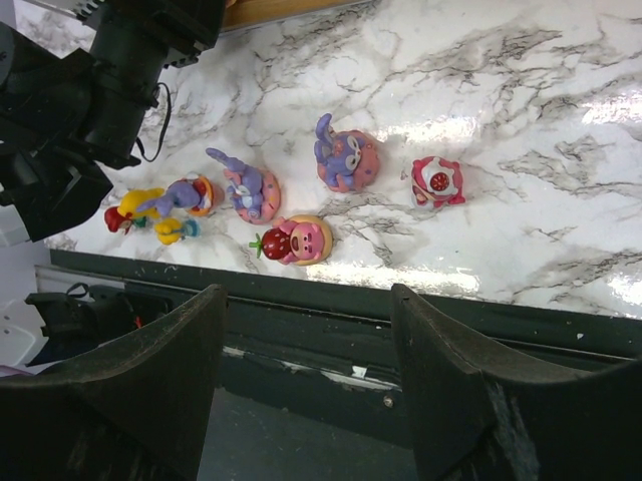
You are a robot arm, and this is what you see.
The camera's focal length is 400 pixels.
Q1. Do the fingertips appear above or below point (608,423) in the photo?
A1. above

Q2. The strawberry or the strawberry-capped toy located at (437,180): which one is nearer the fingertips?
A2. the strawberry-capped toy

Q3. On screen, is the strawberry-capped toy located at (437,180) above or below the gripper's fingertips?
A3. above

